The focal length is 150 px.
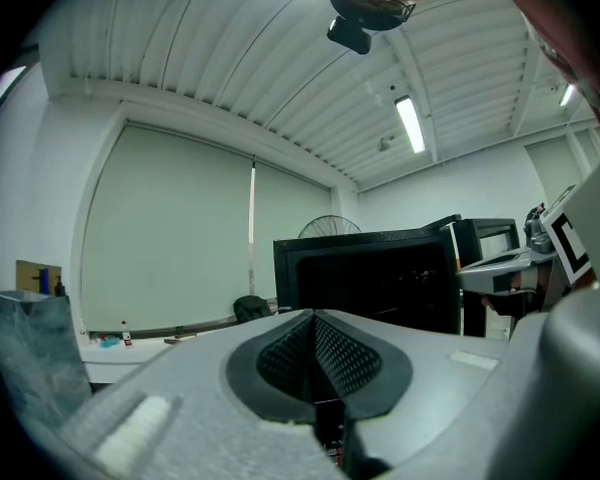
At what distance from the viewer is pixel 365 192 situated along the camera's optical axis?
11.791 ft

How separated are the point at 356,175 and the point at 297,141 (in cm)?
177.3

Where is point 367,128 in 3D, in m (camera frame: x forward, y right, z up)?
(1.943, 1.047, 1.767)

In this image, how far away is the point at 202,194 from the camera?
4.911ft

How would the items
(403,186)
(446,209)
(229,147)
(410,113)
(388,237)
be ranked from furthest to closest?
1. (403,186)
2. (446,209)
3. (229,147)
4. (410,113)
5. (388,237)

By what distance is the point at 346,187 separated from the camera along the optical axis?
131.44 inches

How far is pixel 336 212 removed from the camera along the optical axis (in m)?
3.12

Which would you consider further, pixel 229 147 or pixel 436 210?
pixel 436 210

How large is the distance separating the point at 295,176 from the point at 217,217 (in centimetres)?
158.3

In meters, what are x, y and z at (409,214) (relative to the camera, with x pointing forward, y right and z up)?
(2.771, 2.337, 0.544)

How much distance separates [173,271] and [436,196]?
427.5 cm

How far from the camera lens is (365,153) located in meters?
2.55

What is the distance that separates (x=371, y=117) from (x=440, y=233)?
241.7cm

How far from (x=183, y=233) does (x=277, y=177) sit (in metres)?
1.58

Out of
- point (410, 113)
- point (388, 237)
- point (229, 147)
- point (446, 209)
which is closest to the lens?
point (388, 237)

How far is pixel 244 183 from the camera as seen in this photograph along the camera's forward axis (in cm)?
189.6

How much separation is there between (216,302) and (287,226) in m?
1.40

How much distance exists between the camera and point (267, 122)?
1790mm

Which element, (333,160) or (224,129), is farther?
(333,160)

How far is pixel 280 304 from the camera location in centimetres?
22.6

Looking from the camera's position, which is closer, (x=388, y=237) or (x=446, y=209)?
(x=388, y=237)

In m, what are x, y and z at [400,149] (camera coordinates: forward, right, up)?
(2.342, 1.944, 1.764)

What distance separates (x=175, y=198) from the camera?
4.256 ft
